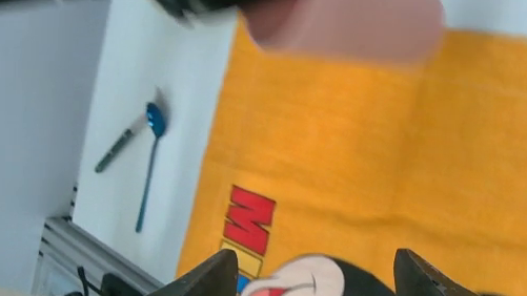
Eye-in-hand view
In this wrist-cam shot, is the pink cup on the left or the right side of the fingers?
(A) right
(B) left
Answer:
A
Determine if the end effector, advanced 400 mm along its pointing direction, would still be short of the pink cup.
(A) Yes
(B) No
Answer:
B
